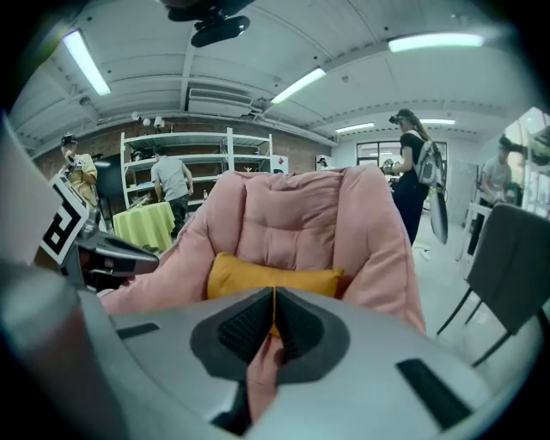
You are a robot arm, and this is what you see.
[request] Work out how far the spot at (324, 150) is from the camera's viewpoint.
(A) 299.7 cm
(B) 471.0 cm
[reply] B
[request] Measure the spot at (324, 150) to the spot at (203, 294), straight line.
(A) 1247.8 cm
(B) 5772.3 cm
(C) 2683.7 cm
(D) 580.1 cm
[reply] D
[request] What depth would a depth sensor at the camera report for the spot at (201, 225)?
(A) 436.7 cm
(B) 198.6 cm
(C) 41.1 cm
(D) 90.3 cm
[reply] C
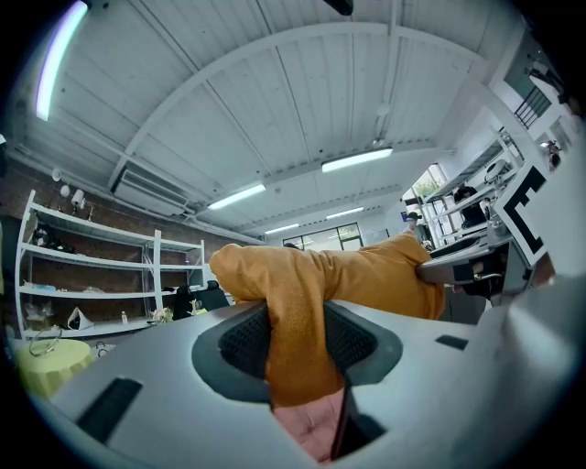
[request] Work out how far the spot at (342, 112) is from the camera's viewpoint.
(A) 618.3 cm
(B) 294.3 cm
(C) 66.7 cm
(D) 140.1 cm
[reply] D
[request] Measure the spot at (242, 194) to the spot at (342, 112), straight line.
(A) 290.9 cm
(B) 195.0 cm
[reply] B
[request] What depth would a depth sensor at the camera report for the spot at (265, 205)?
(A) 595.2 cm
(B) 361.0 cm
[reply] B
